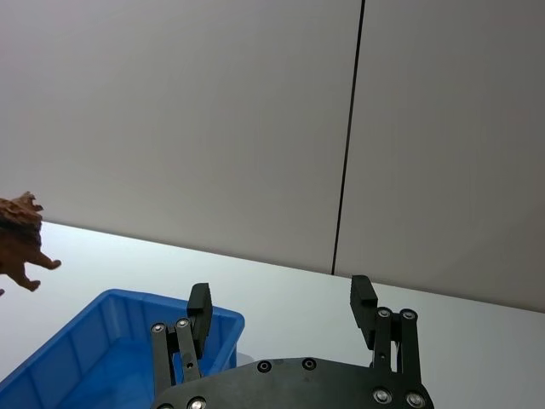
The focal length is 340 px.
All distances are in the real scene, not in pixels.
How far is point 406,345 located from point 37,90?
0.700m

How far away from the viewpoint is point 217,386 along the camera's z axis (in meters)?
0.108

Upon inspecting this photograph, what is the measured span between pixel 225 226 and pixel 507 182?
428 millimetres

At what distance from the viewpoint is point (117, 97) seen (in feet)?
1.811

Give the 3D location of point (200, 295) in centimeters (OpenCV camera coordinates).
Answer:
(-3.4, 4.3, 16.0)

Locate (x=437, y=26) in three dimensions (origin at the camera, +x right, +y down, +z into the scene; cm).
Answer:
(20.3, -21.7, 40.5)

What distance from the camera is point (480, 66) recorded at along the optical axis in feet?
1.334

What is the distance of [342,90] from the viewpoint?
1.509 ft

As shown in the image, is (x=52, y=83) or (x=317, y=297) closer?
(x=317, y=297)

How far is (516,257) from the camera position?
18.74 inches

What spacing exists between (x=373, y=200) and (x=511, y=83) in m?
0.222

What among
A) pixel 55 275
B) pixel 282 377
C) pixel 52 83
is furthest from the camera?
pixel 52 83

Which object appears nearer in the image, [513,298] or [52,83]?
[513,298]

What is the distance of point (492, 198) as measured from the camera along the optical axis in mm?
456

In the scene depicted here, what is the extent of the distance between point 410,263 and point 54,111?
663 millimetres

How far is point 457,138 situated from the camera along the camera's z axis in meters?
0.443

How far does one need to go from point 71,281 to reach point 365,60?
54.5 cm

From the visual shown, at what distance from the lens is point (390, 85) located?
442mm

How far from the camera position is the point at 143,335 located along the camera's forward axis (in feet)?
1.332

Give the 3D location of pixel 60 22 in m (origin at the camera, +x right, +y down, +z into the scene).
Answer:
(-0.336, -0.290, 0.528)

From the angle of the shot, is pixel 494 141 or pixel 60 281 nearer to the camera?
pixel 494 141

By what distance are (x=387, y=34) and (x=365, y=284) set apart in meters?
0.375

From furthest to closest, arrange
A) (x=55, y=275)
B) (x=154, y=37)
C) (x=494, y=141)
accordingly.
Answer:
(x=55, y=275), (x=154, y=37), (x=494, y=141)
